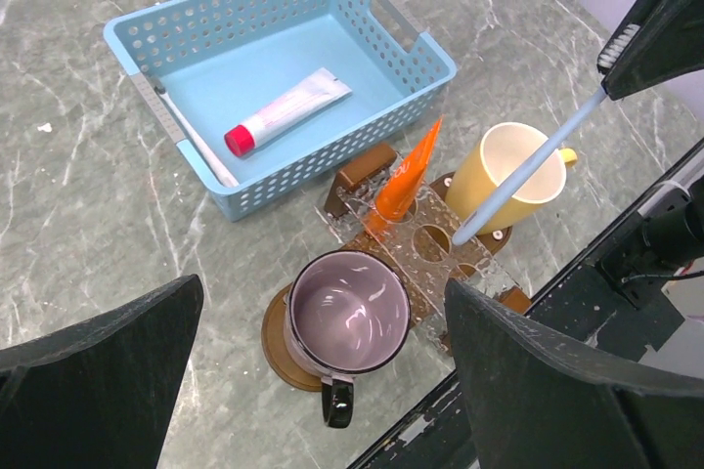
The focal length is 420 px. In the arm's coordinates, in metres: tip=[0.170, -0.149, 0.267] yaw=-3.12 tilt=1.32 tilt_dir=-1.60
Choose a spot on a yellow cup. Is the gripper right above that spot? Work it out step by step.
Yellow cup: at (511, 141)
Spot straight below the gripper: (272, 368)
Gap right in the image ≈ 0.197 m
Gap up in the image ≈ 0.198 m
Image right, in the arm's axes = (cos(yaw), sin(yaw)) = (cos(-3.12), sin(-3.12)) = (-1.000, -0.022)
Image up, in the arm's axes = (-sin(yaw), cos(yaw)) = (0.022, -1.000)
Move = gap right * image right + gap up * image up = 0.197 * (-1.000, -0.022) + 0.198 * (0.022, -1.000) = (-0.193, -0.202) m
Goal = tip + move = (0.170, -0.149) + (-0.193, -0.202) = (-0.023, -0.351) m
Distance to move = sqrt((-0.193)^2 + (-0.202)^2) = 0.279 m
Lined up (within 0.02 m)? 0.279 >= 0.02, so no
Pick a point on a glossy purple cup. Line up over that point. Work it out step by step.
Glossy purple cup: at (347, 315)
Spot straight below the gripper: (272, 368)
Gap right in the image ≈ 0.062 m
Gap up in the image ≈ 0.048 m
Image right, in the arm's axes = (cos(yaw), sin(yaw)) = (cos(-3.12), sin(-3.12)) = (-1.000, -0.022)
Image up, in the arm's axes = (-sin(yaw), cos(yaw)) = (0.022, -1.000)
Move = gap right * image right + gap up * image up = 0.062 * (-1.000, -0.022) + 0.048 * (0.022, -1.000) = (-0.061, -0.049) m
Goal = tip + move = (0.170, -0.149) + (-0.061, -0.049) = (0.109, -0.198) m
Distance to move = sqrt((-0.061)^2 + (-0.049)^2) = 0.078 m
Lined up already (within 0.02 m)? 0.078 >= 0.02, so no
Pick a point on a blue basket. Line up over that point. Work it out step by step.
Blue basket: at (229, 51)
Spot straight below the gripper: (272, 368)
Gap right in the image ≈ -0.078 m
Gap up in the image ≈ 0.362 m
Image right, in the arm's axes = (cos(yaw), sin(yaw)) = (cos(-3.12), sin(-3.12)) = (-1.000, -0.022)
Image up, in the arm's axes = (-sin(yaw), cos(yaw)) = (0.022, -1.000)
Move = gap right * image right + gap up * image up = -0.078 * (-1.000, -0.022) + 0.362 * (0.022, -1.000) = (0.086, -0.360) m
Goal = tip + move = (0.170, -0.149) + (0.086, -0.360) = (0.256, -0.509) m
Distance to move = sqrt(0.086^2 + (-0.360)^2) = 0.370 m
Lined up already (within 0.02 m)? 0.370 >= 0.02, so no
